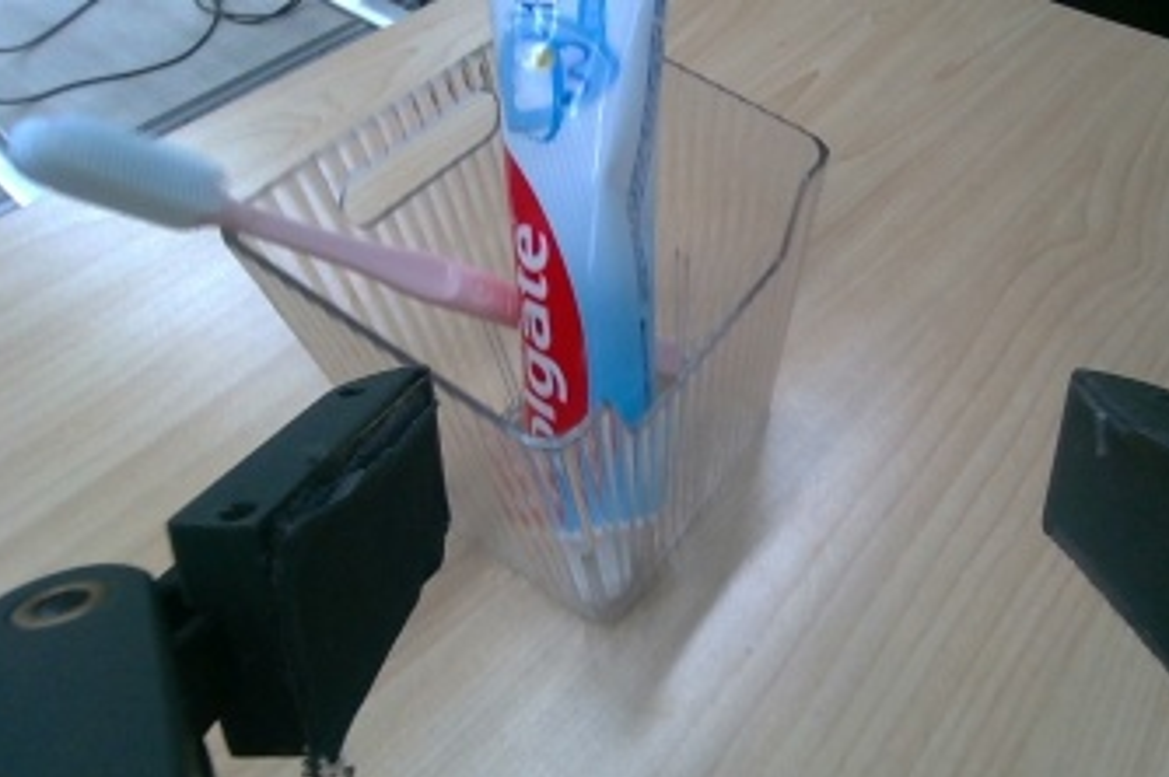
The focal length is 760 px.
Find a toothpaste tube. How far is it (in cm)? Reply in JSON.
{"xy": [579, 50], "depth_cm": 17.5}
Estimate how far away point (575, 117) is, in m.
0.18
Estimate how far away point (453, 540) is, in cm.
24.0
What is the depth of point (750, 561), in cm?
23.7
